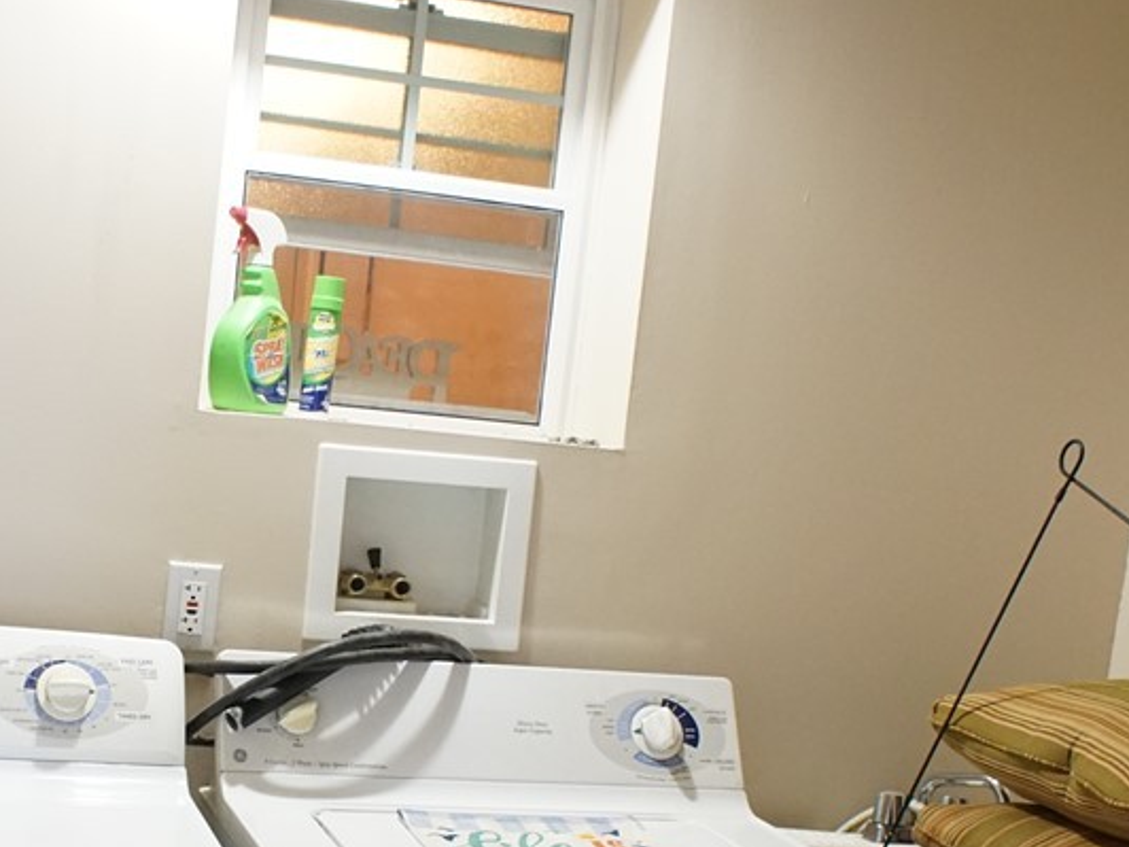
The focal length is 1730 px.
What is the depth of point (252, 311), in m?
2.27
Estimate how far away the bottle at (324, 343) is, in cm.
237.6
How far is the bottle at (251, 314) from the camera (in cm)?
230.8
